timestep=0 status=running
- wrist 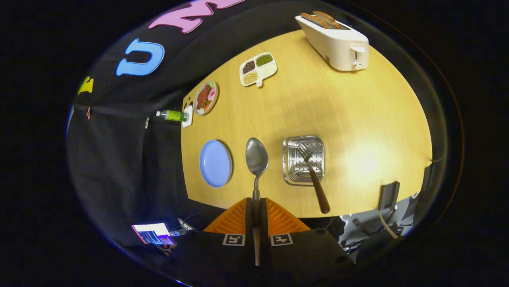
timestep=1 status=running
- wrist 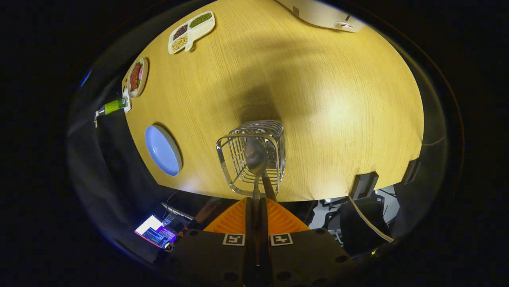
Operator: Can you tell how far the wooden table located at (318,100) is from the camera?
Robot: Close to 17.0 cm.
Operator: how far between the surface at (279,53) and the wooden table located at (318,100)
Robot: approx 10.5 cm
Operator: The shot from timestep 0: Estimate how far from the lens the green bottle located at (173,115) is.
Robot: Estimated at 61.9 cm.
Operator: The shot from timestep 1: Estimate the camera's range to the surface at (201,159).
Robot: About 32.8 cm.
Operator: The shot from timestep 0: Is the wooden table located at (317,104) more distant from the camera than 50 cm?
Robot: No
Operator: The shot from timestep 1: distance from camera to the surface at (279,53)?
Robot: Depth: 14.8 cm.
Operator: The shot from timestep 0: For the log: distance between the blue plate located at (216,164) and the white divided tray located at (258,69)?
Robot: approx 45.9 cm
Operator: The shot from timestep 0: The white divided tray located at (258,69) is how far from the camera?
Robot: 40.3 cm.
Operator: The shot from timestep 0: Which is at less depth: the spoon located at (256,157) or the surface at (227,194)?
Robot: The spoon located at (256,157), it seems.
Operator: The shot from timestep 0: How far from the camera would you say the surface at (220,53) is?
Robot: It's roughly 48.3 cm from the lens.
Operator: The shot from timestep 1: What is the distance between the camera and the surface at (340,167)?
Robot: Somewhere near 21.6 cm.
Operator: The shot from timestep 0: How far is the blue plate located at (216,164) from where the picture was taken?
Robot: 50.8 cm, roughly.
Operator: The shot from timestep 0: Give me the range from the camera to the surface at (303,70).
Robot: About 31.1 cm.
